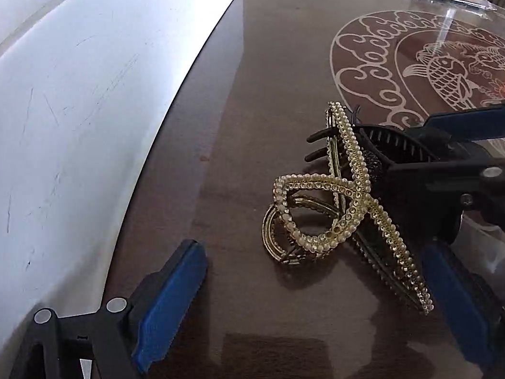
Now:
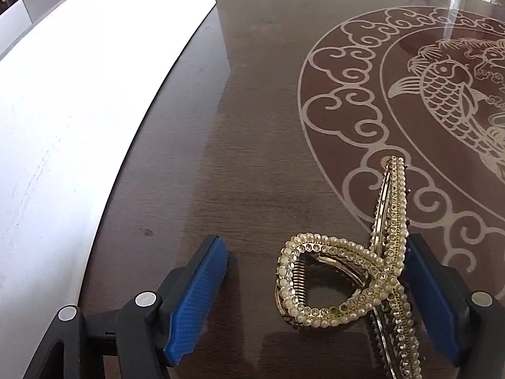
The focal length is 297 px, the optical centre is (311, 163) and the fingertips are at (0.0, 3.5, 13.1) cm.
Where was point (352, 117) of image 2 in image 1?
[377, 87]
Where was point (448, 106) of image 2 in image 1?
[449, 89]
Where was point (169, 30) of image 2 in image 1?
[212, 0]
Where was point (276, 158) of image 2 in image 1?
[318, 109]
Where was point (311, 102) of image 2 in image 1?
[342, 71]
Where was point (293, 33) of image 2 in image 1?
[319, 19]
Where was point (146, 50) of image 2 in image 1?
[196, 12]
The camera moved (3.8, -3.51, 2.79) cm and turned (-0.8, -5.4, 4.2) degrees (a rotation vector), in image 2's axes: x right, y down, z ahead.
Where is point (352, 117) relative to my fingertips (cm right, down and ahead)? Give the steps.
Match in image 1: (377, 87)
Lens distortion: small
Corrected for the turn = (377, 87) rotated by (0.8, 5.4, -4.2) degrees = (401, 75)
Disparity in x = 401 − 352 = 49 px
Pixels from centre = 401 − 311 = 90 px
Depth = (focal length × move right − pixels from centre × move ahead) ÷ disparity = (297 × 3.8 − 90 × 2.79) ÷ 49 = (1128.6 − 251.1) ÷ 49 = 877.5 ÷ 49 = 17.9 cm
Right of the camera = (x − centre x) × depth ÷ focal length = (352 − 311) × 17.9 ÷ 297 = 2.5 cm
Down from the camera = (y − centre y) × depth ÷ focal length = (117 − 163) × 17.9 ÷ 297 = -2.8 cm
From the fingertips = (right, down, depth) − fingertips = (2.5, -2.8, 17.9) − (0.0, 3.5, 13.1) = (2.5, -6.3, 4.8) cm
Between the fingers? no
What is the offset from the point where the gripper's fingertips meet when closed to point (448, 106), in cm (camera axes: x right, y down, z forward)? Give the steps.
Match in image 1: (449, 89)
Lens distortion: too large to triangulate
Depth by eye ≈ 18.0 cm
Right of the camera ≈ 9.1 cm
Down from the camera ≈ -3.8 cm
From the fingertips = (right, down, depth) − fingertips = (9.1, -3.8, 18.0) − (0.0, 3.5, 13.1) = (9.1, -7.3, 4.9) cm
Between the fingers? no
